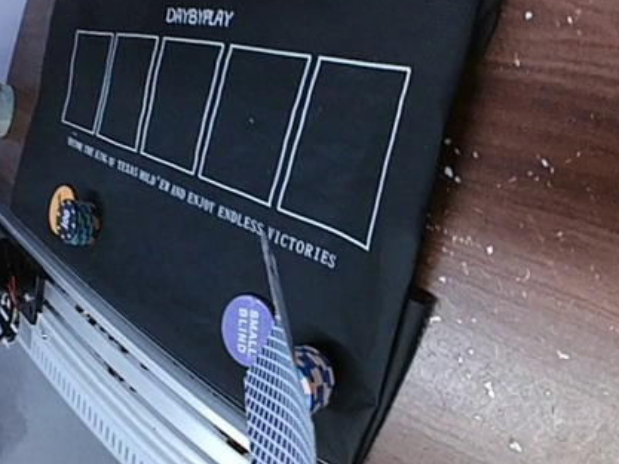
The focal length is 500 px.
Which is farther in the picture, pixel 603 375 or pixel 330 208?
pixel 330 208

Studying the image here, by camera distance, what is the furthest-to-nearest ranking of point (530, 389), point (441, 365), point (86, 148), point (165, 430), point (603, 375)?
point (86, 148), point (165, 430), point (441, 365), point (530, 389), point (603, 375)

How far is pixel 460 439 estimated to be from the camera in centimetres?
24.2

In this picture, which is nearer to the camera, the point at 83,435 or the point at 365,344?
the point at 365,344

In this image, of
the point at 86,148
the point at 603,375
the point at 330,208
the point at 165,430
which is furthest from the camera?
the point at 86,148

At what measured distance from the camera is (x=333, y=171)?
279mm

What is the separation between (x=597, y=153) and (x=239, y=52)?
232 millimetres

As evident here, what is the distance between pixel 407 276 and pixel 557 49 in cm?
13.5

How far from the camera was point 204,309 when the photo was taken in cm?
34.5

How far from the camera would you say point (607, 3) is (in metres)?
0.195

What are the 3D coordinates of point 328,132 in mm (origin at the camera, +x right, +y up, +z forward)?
(11, 56, 281)

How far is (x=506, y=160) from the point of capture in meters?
0.229

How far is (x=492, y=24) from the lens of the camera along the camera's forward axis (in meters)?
0.226

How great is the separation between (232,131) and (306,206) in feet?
0.265

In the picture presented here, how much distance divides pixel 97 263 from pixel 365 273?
0.907ft

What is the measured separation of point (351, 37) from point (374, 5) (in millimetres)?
23

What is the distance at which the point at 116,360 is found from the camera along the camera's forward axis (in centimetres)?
41.9

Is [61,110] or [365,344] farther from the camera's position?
[61,110]

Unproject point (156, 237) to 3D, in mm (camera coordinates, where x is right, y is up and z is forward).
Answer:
(-118, -5, 376)

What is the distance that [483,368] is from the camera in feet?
0.776

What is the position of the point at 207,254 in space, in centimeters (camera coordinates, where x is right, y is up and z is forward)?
(-7.0, -1.5, 34.3)

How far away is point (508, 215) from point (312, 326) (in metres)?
0.129

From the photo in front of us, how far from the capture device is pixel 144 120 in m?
0.385
